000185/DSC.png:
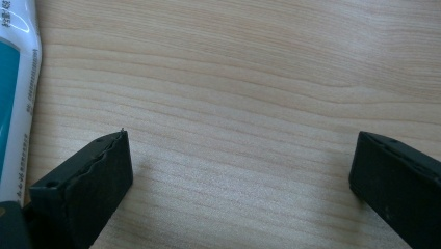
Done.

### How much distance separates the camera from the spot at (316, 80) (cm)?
11.9

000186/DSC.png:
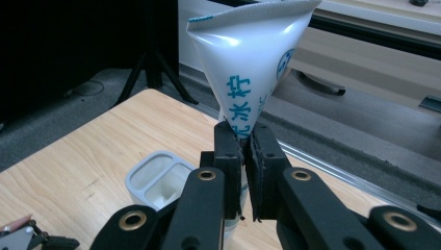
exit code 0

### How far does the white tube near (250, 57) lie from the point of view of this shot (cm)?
7.6

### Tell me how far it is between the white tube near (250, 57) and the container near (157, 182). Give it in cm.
25.7

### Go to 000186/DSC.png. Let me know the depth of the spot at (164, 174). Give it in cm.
30.2

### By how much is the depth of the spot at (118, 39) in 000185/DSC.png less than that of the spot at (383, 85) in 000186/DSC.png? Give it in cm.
103.2

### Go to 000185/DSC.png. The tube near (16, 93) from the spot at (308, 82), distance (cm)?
13.8

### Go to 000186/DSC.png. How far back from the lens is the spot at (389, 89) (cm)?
116.2

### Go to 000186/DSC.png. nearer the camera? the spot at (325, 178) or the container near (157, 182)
container near (157, 182)

